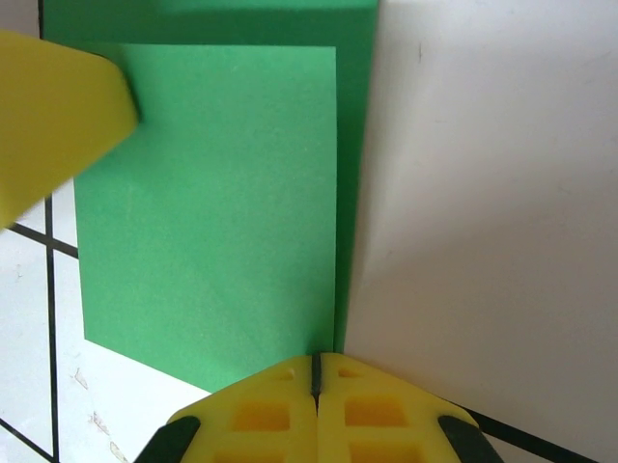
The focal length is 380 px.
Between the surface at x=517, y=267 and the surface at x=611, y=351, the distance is 21 mm.
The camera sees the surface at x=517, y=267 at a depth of 72 mm.
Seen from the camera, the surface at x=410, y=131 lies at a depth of 75 mm.
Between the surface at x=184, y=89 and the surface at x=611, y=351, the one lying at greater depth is the surface at x=184, y=89.
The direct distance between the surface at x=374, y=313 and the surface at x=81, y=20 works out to 113 mm.
